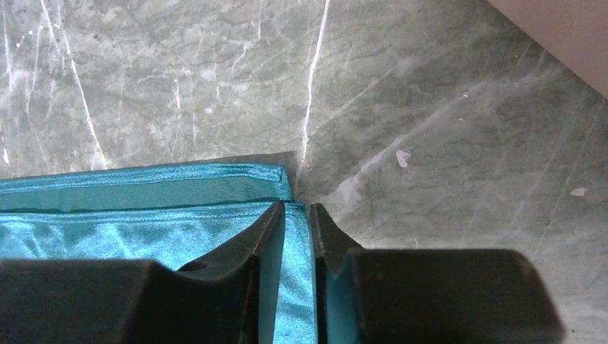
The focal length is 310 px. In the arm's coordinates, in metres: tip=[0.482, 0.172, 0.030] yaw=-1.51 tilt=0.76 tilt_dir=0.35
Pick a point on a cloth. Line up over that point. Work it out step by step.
Cloth: at (161, 213)
Where the gripper would land: (307, 201)
Error right in the image ≈ -0.090 m
Error up in the image ≈ -0.013 m
Image right, in the arm's axes = (cos(yaw), sin(yaw)) = (cos(-1.51), sin(-1.51)) = (0.061, -0.998)
Image up, in the arm's axes = (-sin(yaw), cos(yaw)) = (0.998, 0.061)
Move = error right × image right + error up × image up = -0.090 × (0.061, -0.998) + (-0.013) × (0.998, 0.061) = (-0.018, 0.089) m
New position = tip + move = (0.482, 0.172) + (-0.018, 0.089) = (0.464, 0.261) m
Length of the move = √((-0.018)² + 0.089²) = 0.091 m
Lined up already (within 0.02 m)? 0.091 ≥ 0.02, so no
